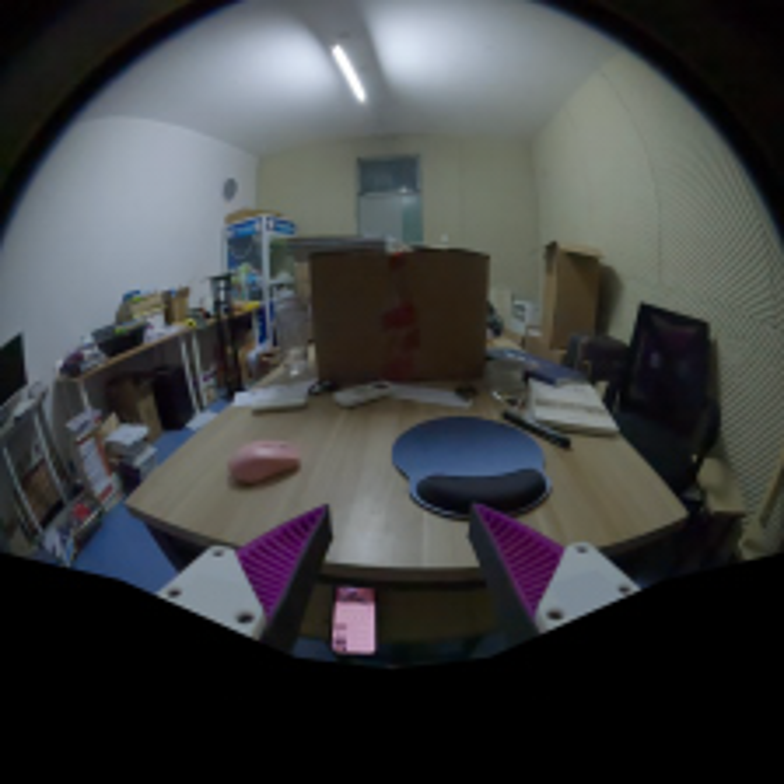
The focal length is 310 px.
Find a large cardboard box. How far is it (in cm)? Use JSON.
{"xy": [376, 313], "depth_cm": 68.1}
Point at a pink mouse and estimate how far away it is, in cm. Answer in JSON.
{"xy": [257, 460], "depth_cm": 38.0}
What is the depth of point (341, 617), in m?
0.419
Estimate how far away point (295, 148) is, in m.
3.253
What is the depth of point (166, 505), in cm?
30.7
